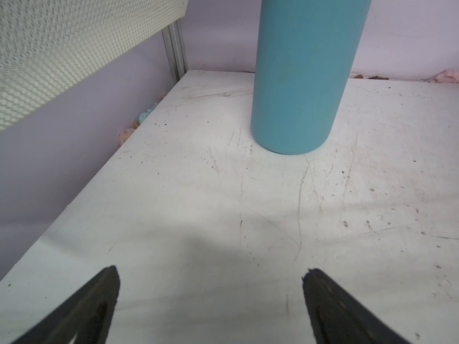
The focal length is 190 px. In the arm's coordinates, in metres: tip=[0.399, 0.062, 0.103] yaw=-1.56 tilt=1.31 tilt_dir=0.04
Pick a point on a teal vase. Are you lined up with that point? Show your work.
Teal vase: at (301, 74)
Going straight down, the gripper lands at: (223, 321)
Gap right in the picture ~ 0.083 m
Gap up in the picture ~ 0.145 m
Picture right, in the arm's axes = (cos(yaw), sin(yaw)) = (cos(-1.56), sin(-1.56)) = (0.011, -1.000)
Picture up, in the arm's axes = (-sin(yaw), cos(yaw)) = (1.000, 0.011)
Move = gap right * picture right + gap up * picture up = 0.083 * (0.011, -1.000) + 0.145 * (1.000, 0.011) = (0.146, -0.081) m
Target = tip + move = (0.399, 0.062) + (0.146, -0.081) = (0.545, -0.019) m
Distance to move = sqrt(0.146**2 + (-0.081)**2) = 0.167 m
Lined up (within 0.02 m)? 0.167 >= 0.02, so no
